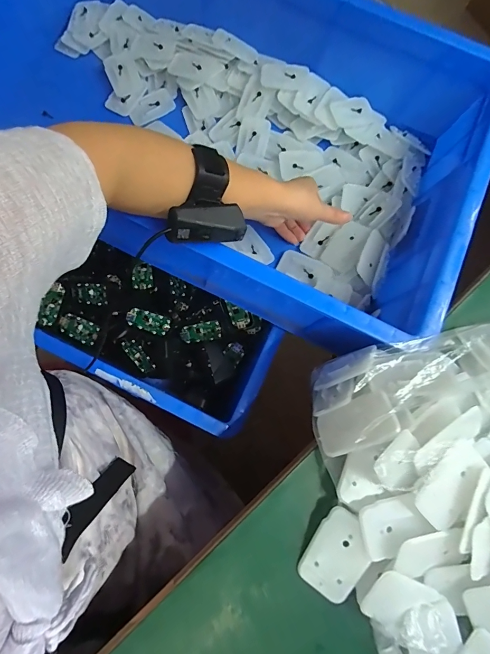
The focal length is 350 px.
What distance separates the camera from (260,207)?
368 millimetres

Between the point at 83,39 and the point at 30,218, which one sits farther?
the point at 83,39

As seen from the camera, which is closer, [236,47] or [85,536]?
[85,536]

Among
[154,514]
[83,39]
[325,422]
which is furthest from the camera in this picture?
[83,39]

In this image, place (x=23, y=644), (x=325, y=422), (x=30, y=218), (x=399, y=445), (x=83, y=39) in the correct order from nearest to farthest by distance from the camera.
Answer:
(x=30, y=218), (x=23, y=644), (x=399, y=445), (x=325, y=422), (x=83, y=39)

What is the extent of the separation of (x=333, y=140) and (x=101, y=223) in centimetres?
41.4

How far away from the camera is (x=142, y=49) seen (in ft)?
1.620

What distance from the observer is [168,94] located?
0.511 metres

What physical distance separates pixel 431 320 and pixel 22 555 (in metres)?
0.374

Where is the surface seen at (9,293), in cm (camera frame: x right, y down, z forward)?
(-12.6, -1.8, 17.4)

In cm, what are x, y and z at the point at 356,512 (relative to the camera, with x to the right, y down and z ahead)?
(9.0, 15.4, 31.9)

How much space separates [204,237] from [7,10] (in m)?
0.429

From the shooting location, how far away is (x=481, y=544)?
1.013 feet

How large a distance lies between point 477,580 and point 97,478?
1.092 ft

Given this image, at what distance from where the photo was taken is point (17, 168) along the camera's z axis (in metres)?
0.181

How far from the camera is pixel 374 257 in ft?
1.552

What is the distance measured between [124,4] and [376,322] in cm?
58.9

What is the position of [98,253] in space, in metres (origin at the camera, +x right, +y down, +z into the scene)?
(-0.246, -0.123, 0.556)

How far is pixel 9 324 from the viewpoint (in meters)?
0.183

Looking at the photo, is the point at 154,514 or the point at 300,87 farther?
the point at 300,87

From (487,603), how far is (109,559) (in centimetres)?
32.5

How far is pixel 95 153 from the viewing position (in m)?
0.260

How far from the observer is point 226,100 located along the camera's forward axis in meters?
0.517
